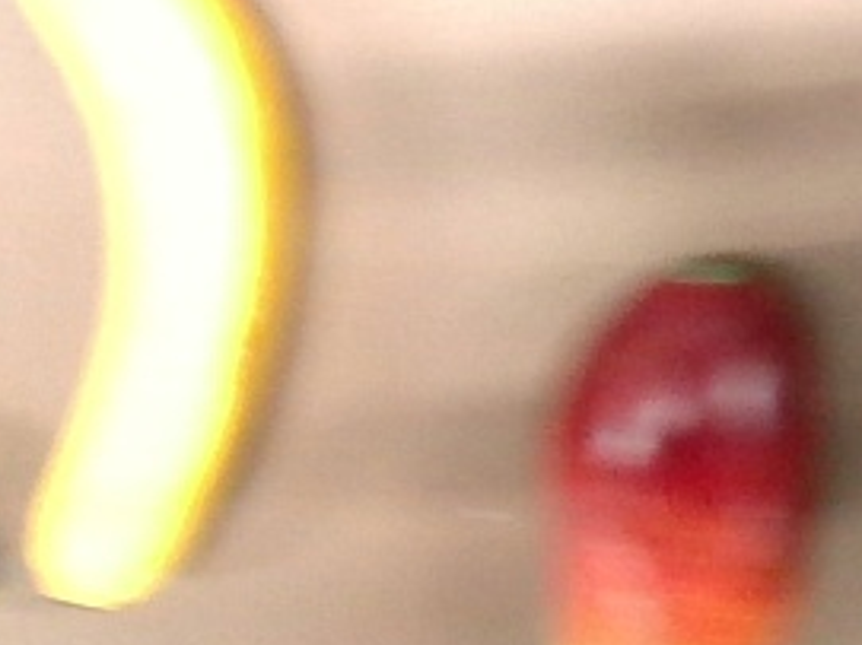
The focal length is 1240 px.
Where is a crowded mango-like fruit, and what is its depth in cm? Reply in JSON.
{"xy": [682, 487], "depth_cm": 27.1}
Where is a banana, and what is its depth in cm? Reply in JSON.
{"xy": [170, 220], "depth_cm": 28.6}
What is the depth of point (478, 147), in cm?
30.7
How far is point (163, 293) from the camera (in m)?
0.291
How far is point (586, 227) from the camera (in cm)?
31.2
